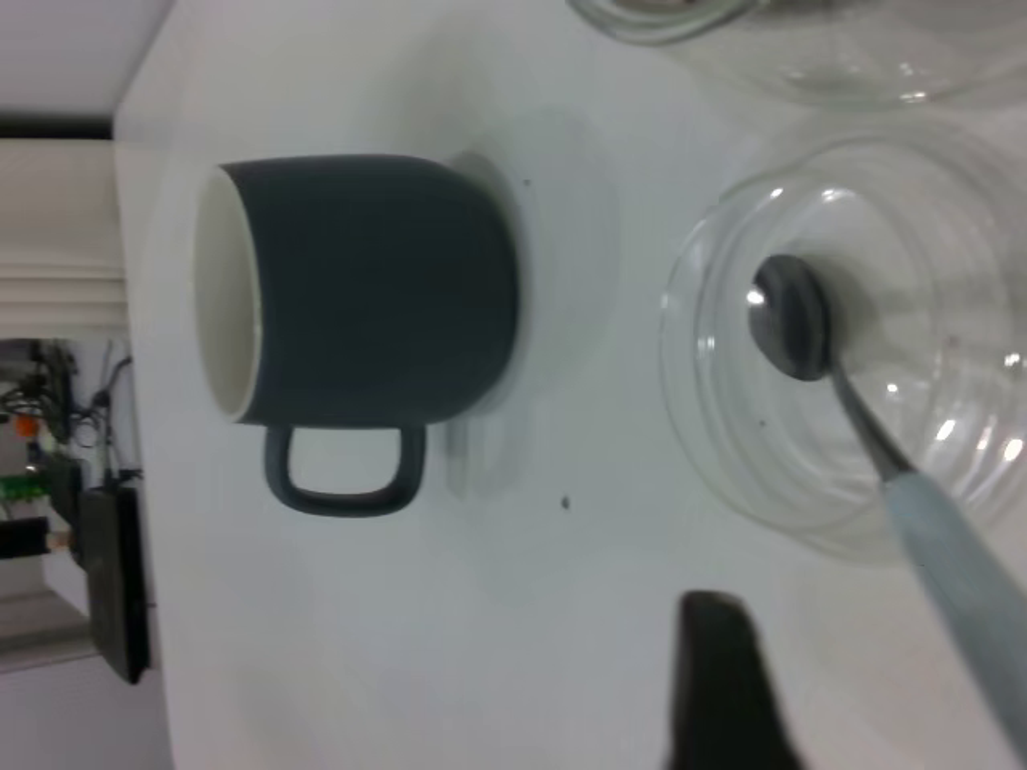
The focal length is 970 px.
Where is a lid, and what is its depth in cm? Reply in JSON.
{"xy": [692, 368], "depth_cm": 24.9}
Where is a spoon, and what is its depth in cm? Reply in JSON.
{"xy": [790, 321], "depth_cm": 20.7}
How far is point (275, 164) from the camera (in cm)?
29.5
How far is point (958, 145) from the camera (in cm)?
18.2
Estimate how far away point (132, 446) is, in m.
1.311
